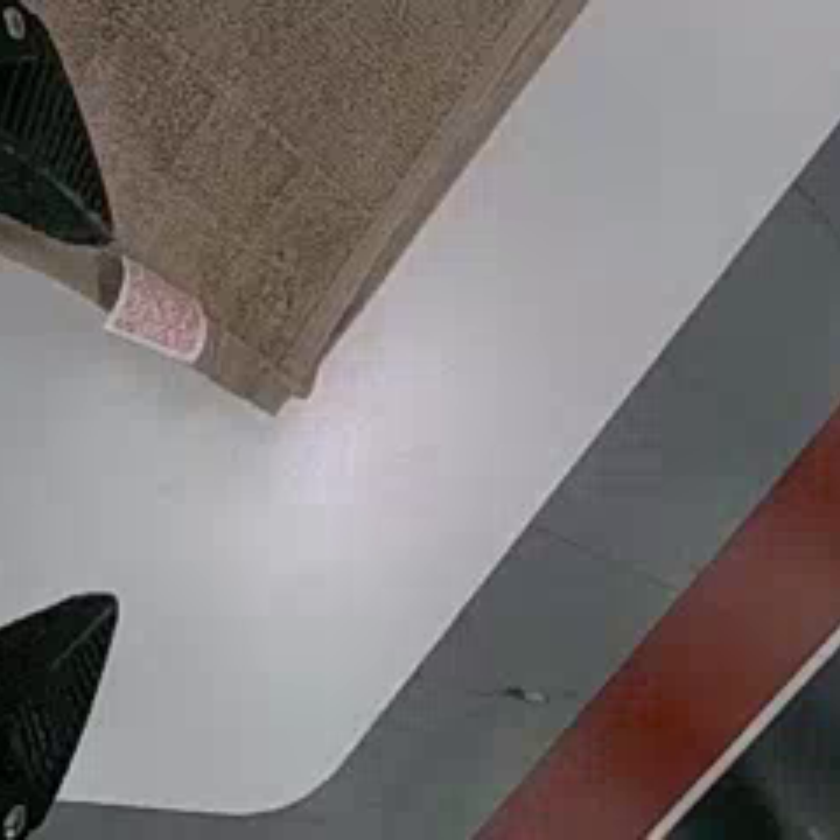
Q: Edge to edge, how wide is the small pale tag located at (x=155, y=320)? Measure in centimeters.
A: I'd estimate 1.8 centimeters.
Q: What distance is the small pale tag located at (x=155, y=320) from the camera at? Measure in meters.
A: Maybe 0.205 meters.
